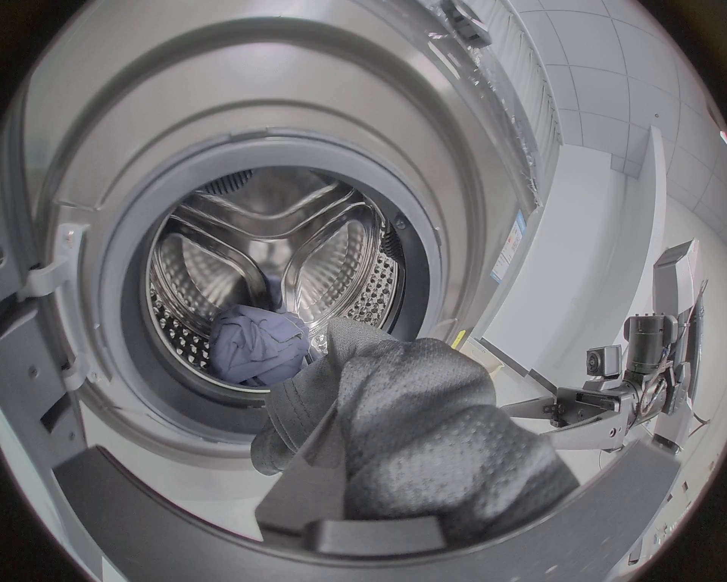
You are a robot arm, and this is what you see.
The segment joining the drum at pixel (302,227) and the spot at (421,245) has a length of 0.284 meters.
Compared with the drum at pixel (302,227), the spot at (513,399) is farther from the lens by 0.782 meters.
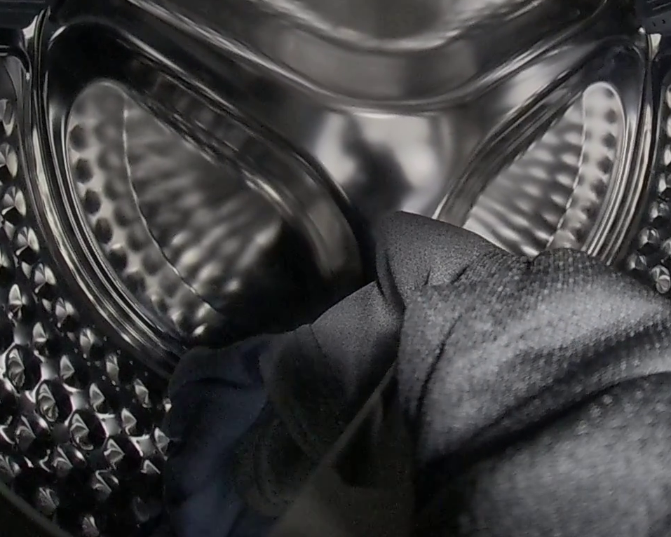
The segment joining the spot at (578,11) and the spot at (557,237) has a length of 0.213 meters.
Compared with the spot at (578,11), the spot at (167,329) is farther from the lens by 0.121 meters.
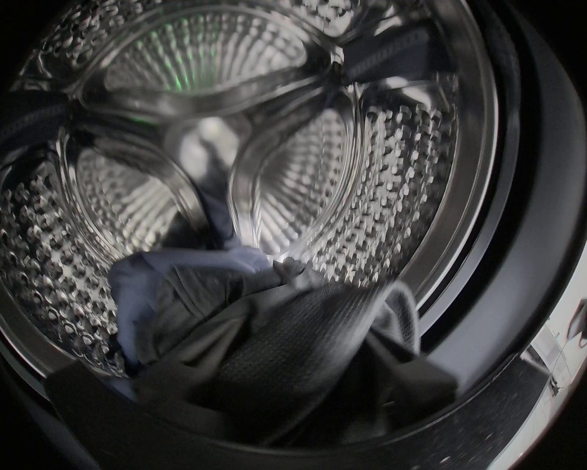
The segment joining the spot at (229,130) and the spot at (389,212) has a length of 0.254 meters.
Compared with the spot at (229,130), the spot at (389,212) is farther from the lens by 0.069 meters.
